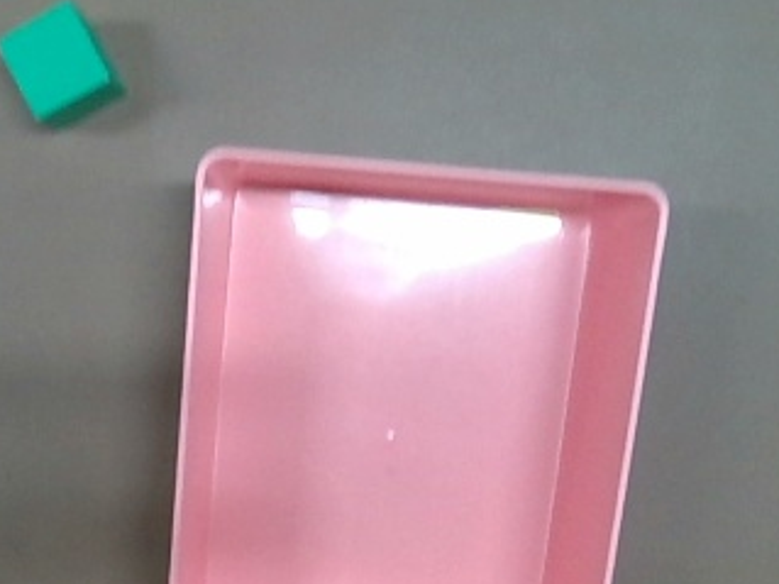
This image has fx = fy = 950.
**Question:** Width of the green cube located at x=57, y=62 please. Measure in mm.
**Answer:** 51

**Question:** How far away does the pink tray located at x=416, y=348 sit from the point where this was shot? Measure in mm.
**Answer:** 593

